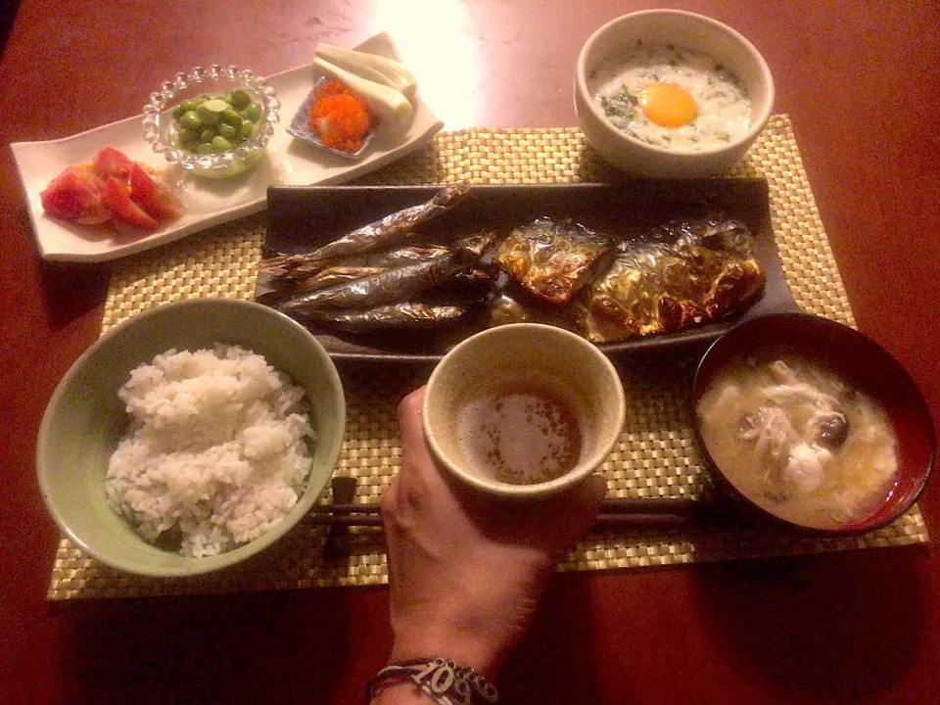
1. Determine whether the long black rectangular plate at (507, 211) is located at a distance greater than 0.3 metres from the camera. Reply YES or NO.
YES.
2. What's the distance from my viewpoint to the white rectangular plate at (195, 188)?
Around 49.1 centimetres.
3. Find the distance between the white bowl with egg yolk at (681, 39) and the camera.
Around 50.0 centimetres.
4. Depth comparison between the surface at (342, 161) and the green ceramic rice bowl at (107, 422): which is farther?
The surface at (342, 161).
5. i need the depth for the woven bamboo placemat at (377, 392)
Around 42.3 centimetres.
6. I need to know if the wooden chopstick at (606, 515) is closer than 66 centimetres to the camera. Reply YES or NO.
YES.
